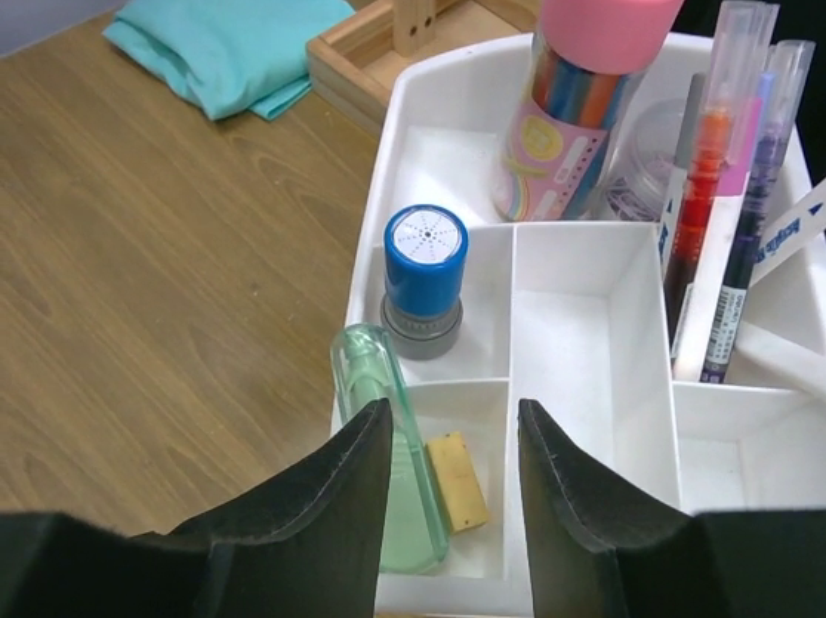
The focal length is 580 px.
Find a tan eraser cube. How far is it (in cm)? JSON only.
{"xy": [462, 496], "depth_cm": 19.7}
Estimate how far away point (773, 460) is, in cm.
21.4
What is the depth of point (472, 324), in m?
0.24
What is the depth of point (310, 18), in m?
0.57
